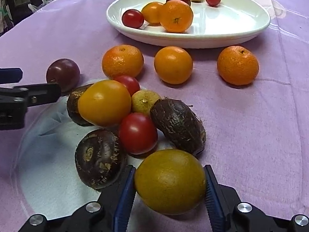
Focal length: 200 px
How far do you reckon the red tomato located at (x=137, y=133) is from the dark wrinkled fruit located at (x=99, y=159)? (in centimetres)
approx. 3.1 centimetres
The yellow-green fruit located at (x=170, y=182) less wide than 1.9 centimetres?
nope
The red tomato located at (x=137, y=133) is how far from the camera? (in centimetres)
approx. 13.3 centimetres
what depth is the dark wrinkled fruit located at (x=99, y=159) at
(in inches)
approx. 4.7 inches
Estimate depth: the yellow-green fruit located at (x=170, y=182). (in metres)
approx. 0.093 metres
